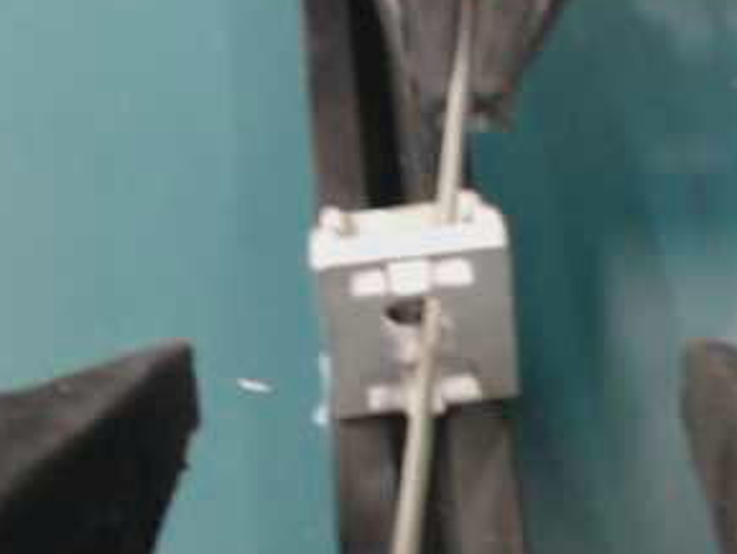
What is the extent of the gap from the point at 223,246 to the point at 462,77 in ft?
0.259

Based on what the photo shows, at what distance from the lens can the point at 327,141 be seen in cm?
20.7

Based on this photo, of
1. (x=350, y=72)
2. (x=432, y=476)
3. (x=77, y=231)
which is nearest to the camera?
(x=432, y=476)

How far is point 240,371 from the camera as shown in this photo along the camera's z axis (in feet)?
0.763

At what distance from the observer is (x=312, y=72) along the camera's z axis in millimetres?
215

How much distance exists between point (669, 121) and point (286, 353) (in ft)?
0.233

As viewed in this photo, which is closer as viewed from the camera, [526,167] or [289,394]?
[289,394]

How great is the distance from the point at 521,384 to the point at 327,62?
0.051 m

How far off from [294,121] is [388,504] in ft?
0.335

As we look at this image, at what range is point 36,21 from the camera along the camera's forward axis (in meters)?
0.282

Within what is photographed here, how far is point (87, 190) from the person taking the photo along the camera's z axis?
25.7cm

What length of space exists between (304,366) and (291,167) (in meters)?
0.038

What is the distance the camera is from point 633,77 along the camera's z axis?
0.859 ft

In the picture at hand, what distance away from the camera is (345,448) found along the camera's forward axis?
0.586 ft

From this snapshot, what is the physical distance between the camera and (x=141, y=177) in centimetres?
25.8

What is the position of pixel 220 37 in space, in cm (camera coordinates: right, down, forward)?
(-2.4, -4.0, 27.6)

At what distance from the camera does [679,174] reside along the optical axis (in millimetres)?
248

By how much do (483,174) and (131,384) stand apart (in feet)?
0.420

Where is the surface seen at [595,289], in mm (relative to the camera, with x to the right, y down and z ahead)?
(32, 2, 236)

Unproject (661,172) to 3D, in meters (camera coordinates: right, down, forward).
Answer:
(0.044, -0.016, 0.249)

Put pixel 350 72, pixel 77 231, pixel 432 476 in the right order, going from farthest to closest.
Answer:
pixel 77 231 → pixel 350 72 → pixel 432 476

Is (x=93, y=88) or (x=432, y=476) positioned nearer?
(x=432, y=476)
